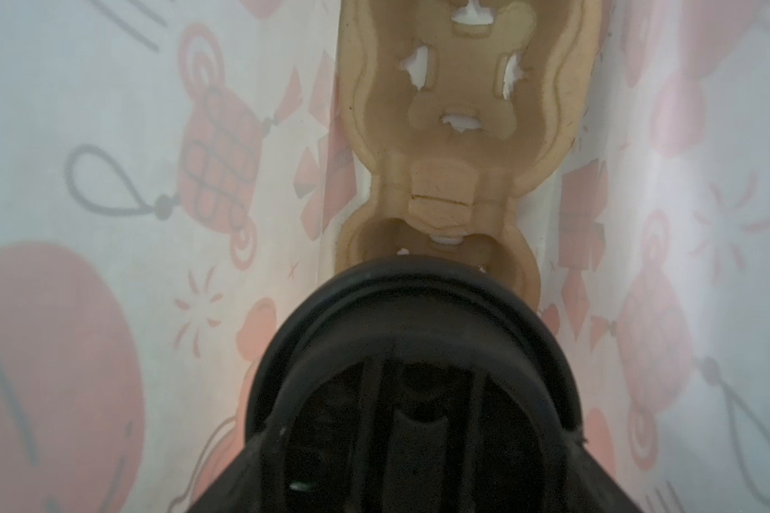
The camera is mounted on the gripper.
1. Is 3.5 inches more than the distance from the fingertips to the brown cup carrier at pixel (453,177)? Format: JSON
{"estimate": false}
